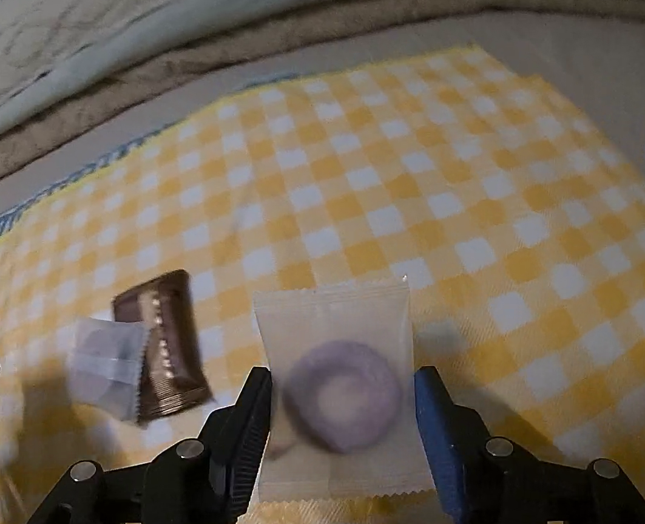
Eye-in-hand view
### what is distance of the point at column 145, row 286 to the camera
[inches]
8.5

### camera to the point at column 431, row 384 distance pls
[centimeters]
10.0

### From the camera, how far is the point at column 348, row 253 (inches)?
8.2

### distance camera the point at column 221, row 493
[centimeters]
6.6

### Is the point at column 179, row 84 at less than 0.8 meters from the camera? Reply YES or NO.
YES

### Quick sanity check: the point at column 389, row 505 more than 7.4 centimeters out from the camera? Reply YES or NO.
YES

